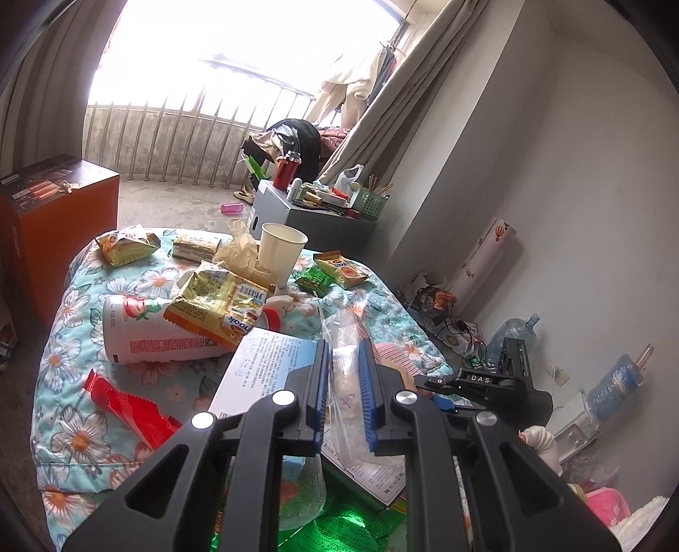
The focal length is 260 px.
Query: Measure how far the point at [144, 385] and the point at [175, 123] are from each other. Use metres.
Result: Looks like 2.113 m.
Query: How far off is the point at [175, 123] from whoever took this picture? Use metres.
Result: 1.424 m.
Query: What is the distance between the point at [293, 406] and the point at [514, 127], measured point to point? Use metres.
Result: That's roughly 2.063 m.
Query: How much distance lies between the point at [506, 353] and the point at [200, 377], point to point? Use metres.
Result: I get 0.352 m.
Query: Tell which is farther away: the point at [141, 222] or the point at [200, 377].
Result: The point at [141, 222] lies farther out.
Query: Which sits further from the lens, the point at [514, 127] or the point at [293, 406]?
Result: The point at [514, 127] is farther.
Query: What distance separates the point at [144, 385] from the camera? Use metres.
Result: It's 0.183 m away.
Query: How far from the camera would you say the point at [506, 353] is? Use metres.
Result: It's 0.272 m away.
